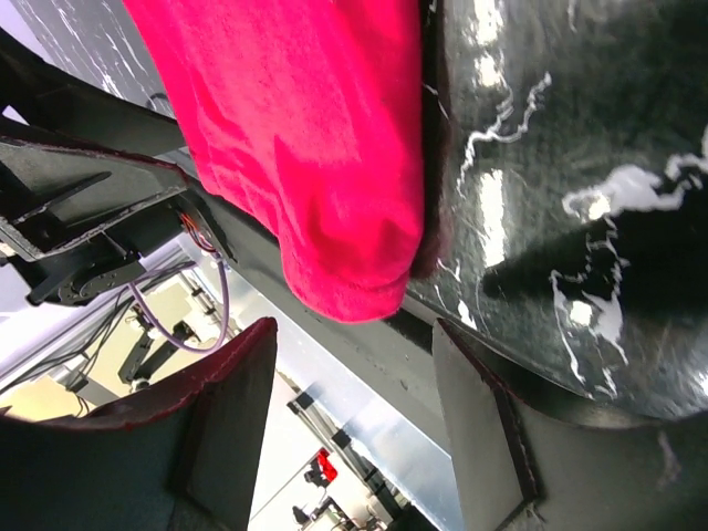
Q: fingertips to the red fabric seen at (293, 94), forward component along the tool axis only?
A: ~48 mm
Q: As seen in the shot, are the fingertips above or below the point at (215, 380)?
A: above
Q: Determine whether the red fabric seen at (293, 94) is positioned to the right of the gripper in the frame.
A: no
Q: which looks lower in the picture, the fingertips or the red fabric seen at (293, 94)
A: the fingertips
